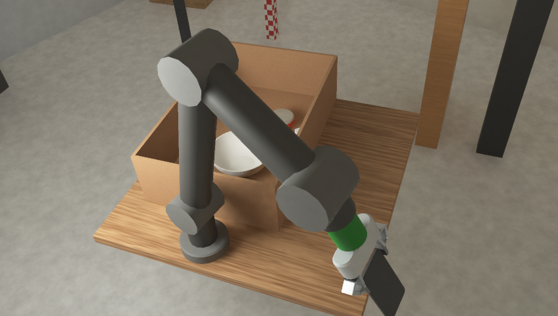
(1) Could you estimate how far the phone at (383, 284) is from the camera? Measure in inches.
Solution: about 38.9 inches
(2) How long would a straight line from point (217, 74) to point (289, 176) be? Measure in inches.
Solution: about 8.2 inches
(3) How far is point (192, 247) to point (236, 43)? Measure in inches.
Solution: about 29.7 inches
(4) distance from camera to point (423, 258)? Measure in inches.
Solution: about 87.4 inches
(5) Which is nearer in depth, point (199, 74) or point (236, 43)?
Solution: point (199, 74)
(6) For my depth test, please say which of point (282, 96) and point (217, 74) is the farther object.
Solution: point (282, 96)
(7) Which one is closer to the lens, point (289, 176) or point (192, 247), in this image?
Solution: point (289, 176)
